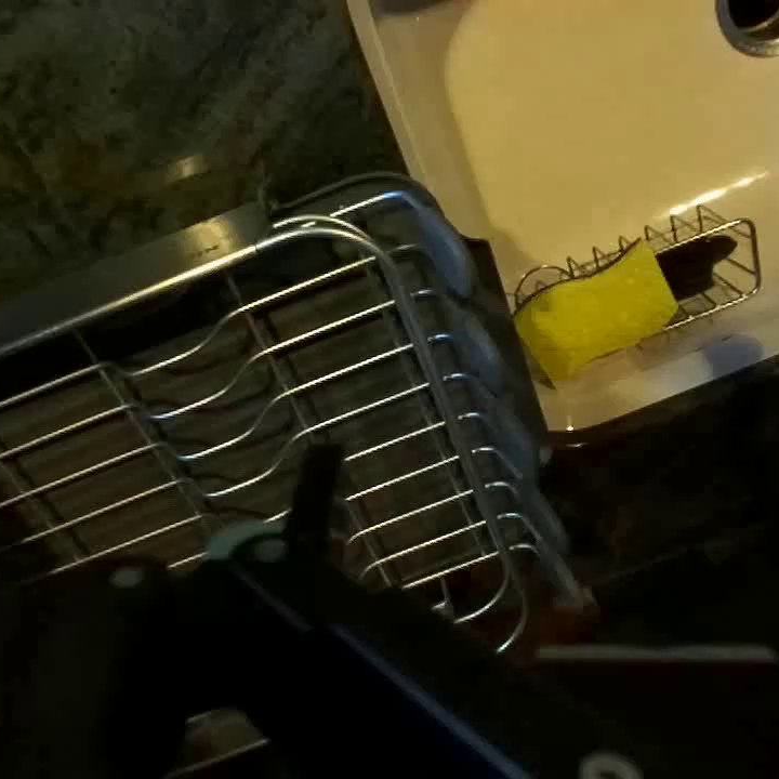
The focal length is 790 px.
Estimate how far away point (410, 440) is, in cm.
51.7
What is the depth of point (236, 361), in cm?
46.8
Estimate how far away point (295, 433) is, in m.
0.50
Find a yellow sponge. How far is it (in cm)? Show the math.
Position in the image: (586, 317)
Opposite edges: (578, 278), (615, 351)
Apparent span = sqrt((615 - 578)**2 + (351 - 278)**2) = 82 px
Physical span ~ 6.7 cm
Depth = focal length * physical span / apparent span = 790 * 6.7 / 82 = 64.5 cm
